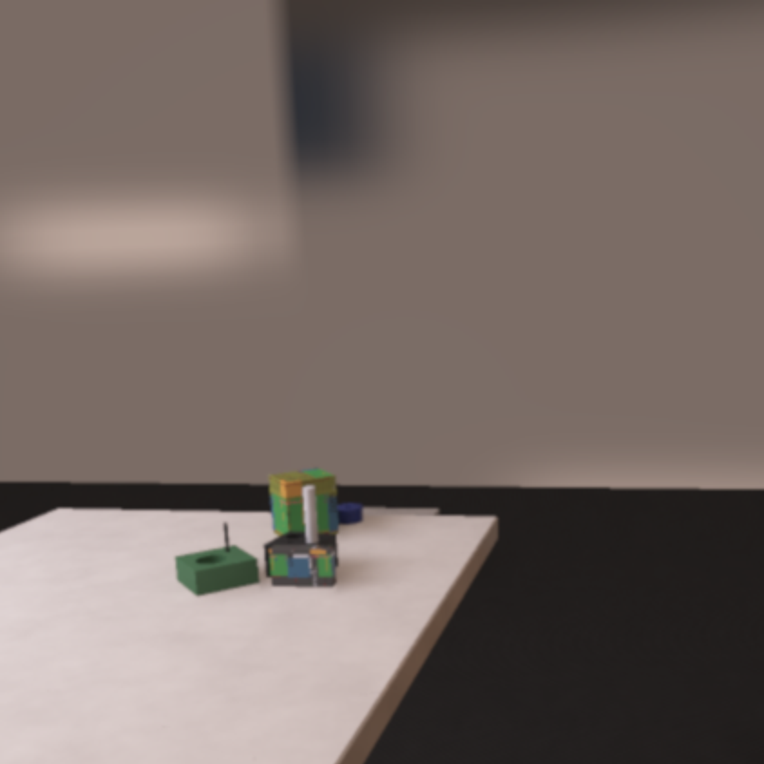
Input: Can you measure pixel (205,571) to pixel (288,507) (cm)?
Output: 19 centimeters.
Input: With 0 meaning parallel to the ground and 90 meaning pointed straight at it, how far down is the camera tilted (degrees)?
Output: 6°.
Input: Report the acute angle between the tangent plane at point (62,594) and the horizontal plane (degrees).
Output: 0°.
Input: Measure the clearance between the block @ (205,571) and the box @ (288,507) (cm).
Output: 10 centimeters.
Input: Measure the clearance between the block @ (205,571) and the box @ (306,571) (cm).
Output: 2 centimeters.
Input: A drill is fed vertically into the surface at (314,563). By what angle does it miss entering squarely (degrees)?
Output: 90°.
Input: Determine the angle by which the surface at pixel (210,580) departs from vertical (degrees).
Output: 0°.
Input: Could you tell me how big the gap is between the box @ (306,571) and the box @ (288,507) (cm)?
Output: 15 centimeters.
